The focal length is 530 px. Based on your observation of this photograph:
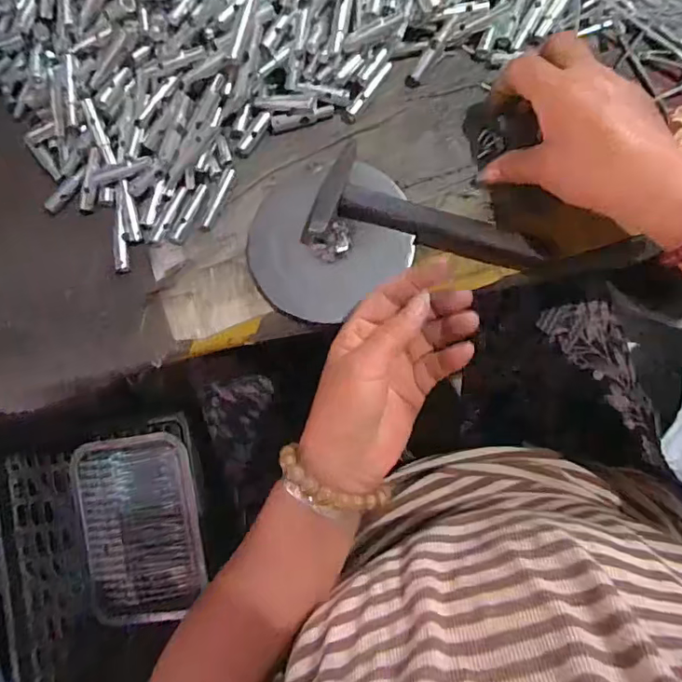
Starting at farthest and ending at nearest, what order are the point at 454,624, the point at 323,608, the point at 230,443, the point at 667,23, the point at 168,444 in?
the point at 168,444 > the point at 230,443 > the point at 667,23 > the point at 323,608 > the point at 454,624

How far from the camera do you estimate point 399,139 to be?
0.41 m

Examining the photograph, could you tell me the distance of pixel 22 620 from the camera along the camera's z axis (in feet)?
2.69

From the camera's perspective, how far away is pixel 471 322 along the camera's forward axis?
34.5 centimetres

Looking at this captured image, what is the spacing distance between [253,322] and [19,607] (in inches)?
28.57

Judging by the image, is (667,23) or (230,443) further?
(230,443)

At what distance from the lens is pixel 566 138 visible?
328mm

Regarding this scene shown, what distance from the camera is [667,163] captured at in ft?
0.98

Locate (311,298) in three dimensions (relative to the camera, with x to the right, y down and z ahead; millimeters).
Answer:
(-23, -33, 409)

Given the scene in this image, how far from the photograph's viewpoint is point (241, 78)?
0.40 m

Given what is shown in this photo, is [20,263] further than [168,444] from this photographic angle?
No

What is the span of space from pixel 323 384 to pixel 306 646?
0.541 feet

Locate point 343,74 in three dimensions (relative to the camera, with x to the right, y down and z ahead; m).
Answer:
(0.002, -0.207, 0.409)

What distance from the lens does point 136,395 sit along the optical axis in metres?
0.82

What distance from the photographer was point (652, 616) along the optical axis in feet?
0.87

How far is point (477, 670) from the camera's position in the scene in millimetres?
266

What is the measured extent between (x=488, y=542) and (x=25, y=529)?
0.78 meters

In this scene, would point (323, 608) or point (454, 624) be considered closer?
point (454, 624)

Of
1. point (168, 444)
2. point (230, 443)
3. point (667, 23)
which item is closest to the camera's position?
point (667, 23)

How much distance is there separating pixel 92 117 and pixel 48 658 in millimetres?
816

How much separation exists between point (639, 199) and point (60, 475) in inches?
33.40

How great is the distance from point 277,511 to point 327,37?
34.7 cm

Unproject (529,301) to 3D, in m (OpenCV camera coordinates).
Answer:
(0.188, -0.040, 0.525)
